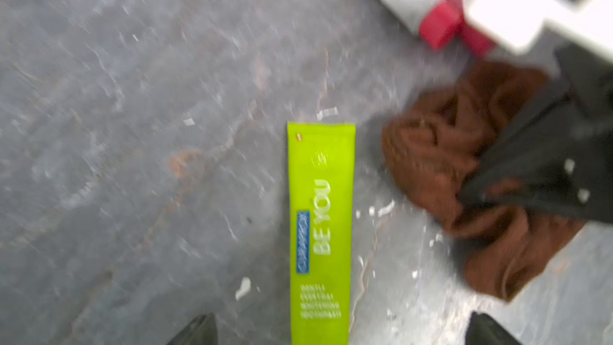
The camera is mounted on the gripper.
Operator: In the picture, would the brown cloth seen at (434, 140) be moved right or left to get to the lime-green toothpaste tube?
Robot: left
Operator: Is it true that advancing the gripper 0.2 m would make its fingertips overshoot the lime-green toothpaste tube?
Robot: Yep.
